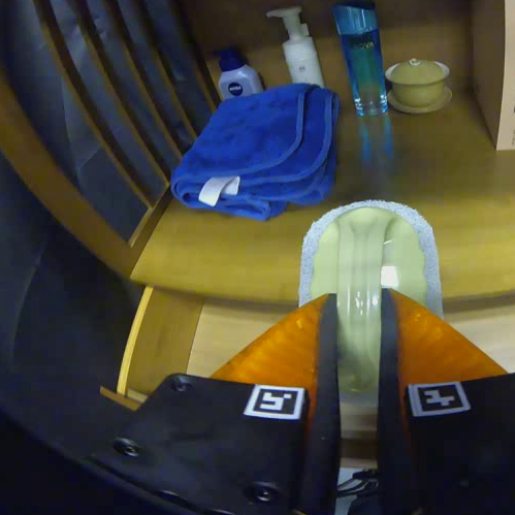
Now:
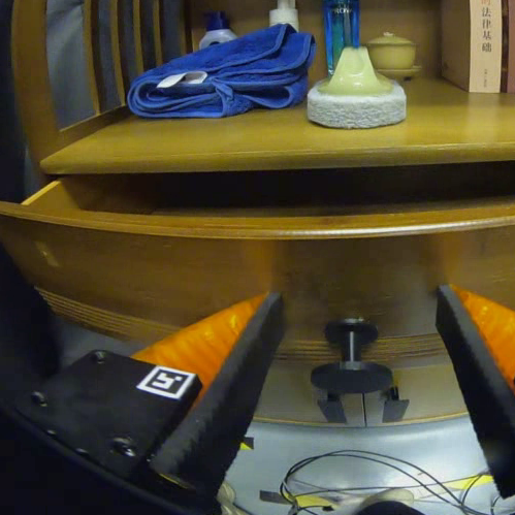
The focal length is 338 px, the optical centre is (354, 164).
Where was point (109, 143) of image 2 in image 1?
[179, 259]
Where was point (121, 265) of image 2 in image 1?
hidden
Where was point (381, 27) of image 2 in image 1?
[405, 48]
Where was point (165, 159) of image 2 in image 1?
[239, 295]
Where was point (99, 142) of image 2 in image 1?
[168, 255]
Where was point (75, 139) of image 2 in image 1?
[142, 247]
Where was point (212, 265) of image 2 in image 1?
hidden
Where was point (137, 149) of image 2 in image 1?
[209, 273]
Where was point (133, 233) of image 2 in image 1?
hidden
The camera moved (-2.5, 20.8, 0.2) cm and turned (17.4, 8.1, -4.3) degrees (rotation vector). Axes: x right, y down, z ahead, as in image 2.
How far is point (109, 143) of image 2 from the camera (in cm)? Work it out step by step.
Same point in image 1: (179, 259)
Lens distortion: too large to triangulate
Estimated depth ≈ 24.4 cm
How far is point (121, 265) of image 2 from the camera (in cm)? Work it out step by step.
Same point in image 1: hidden, so can't triangulate
Estimated depth ≈ 13.8 cm
